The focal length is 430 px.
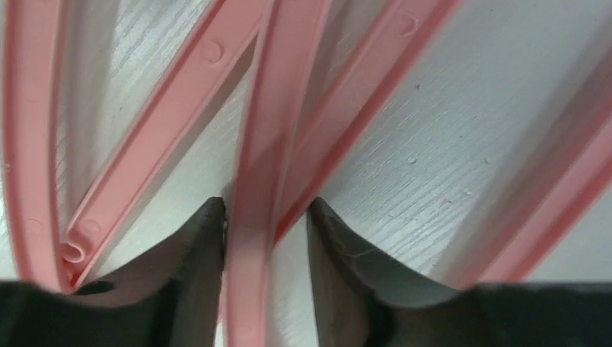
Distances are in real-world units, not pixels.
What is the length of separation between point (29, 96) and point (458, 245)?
150 mm

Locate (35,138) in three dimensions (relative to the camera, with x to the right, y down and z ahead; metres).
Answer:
(-0.087, -0.011, 0.132)

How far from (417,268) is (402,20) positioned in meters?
0.088

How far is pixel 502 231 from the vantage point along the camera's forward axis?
153 millimetres

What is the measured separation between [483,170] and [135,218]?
12.0 centimetres

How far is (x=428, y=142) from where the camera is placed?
140 millimetres

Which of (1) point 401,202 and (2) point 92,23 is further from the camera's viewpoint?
(1) point 401,202

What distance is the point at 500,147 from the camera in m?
0.140

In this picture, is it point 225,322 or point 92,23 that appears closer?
point 92,23

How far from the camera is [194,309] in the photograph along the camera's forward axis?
3.59 inches

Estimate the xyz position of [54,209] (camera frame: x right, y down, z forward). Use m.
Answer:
(-0.087, 0.013, 0.143)

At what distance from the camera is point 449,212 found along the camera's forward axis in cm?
15.1

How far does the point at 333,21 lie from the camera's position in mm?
120

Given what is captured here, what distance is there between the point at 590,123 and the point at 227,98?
10.9 cm

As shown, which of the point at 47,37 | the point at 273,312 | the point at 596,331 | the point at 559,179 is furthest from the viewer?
the point at 273,312

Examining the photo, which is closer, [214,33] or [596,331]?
[596,331]

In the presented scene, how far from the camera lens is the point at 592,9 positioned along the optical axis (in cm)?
12.2

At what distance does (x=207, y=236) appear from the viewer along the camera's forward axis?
0.108 m

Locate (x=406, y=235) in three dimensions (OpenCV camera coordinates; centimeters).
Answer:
(3.5, 2.1, 15.5)

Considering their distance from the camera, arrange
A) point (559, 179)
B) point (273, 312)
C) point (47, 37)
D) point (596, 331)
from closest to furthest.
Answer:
point (596, 331) → point (47, 37) → point (559, 179) → point (273, 312)

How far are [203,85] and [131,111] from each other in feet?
0.094

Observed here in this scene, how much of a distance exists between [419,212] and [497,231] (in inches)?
1.07

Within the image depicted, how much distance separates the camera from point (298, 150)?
13.6 cm
